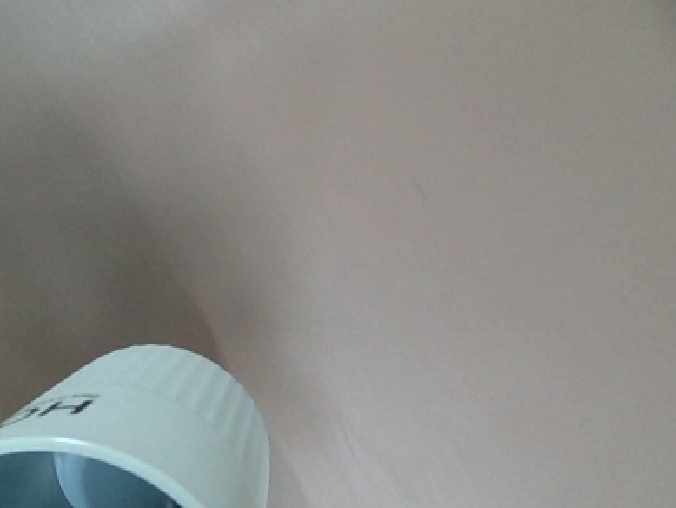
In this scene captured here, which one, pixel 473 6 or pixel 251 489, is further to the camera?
pixel 473 6

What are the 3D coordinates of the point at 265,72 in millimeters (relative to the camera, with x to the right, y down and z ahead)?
(-30, -73, 279)

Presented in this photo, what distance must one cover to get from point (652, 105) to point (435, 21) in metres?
0.10

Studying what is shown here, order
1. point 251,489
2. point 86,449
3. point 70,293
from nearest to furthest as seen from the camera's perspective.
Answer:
point 86,449, point 251,489, point 70,293

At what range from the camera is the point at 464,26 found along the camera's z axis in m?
0.29

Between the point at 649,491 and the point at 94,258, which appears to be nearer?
the point at 94,258

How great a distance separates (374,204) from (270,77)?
6.7 centimetres

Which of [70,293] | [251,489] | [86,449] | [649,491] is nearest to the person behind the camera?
[86,449]

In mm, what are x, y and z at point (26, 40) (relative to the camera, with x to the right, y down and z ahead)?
(-123, -84, 266)

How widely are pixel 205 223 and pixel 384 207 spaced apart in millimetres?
74

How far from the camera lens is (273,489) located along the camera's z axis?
0.27 meters

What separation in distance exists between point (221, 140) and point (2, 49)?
0.304 feet

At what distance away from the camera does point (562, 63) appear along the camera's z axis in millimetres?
298

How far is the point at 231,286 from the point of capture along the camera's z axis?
27.1cm

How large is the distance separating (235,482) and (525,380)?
0.17 m

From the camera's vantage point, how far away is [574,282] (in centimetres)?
29.2

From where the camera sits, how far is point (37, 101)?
0.868 feet

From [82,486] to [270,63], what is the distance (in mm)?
177

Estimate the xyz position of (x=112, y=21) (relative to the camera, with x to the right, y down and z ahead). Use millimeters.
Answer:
(-90, -92, 271)

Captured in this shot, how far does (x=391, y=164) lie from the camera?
0.28m

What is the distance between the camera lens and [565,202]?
294 millimetres

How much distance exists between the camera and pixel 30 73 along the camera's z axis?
26.5cm

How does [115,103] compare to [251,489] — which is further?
[115,103]
